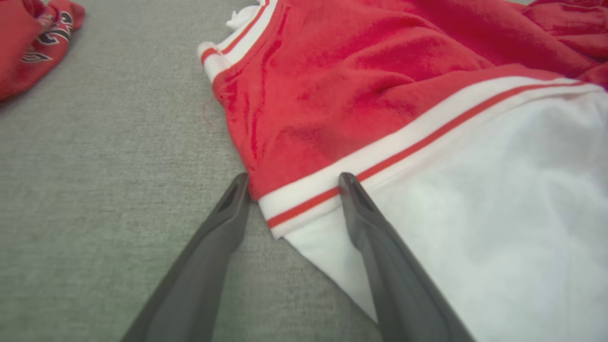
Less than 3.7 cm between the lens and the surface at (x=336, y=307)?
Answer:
No
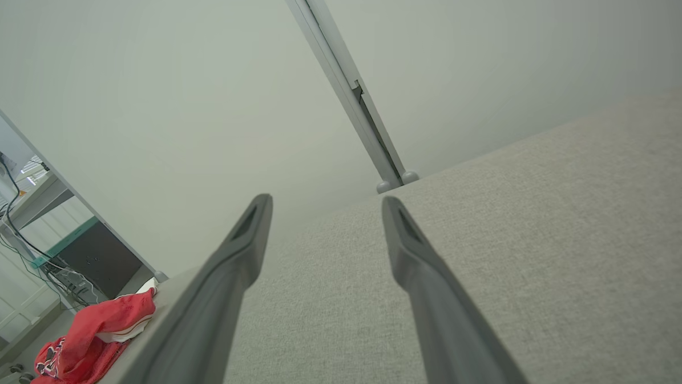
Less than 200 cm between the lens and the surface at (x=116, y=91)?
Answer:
Yes
